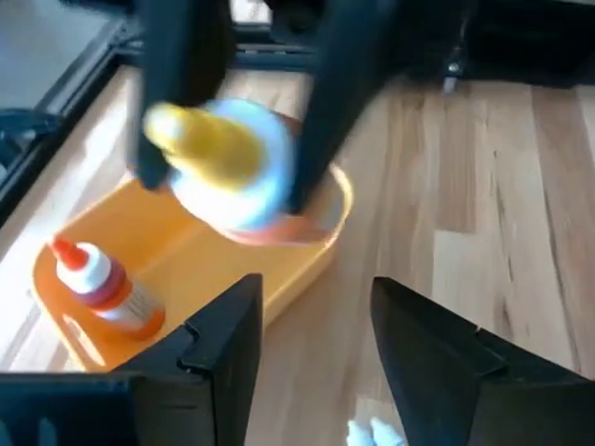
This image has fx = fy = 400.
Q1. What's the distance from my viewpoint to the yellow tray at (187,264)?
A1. 35.1 cm or so.

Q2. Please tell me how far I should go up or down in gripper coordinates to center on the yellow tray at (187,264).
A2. Go 9.6 cm down.

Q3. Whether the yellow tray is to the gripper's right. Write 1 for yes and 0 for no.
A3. 0

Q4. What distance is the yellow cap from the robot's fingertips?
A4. That's about 5.5 cm.

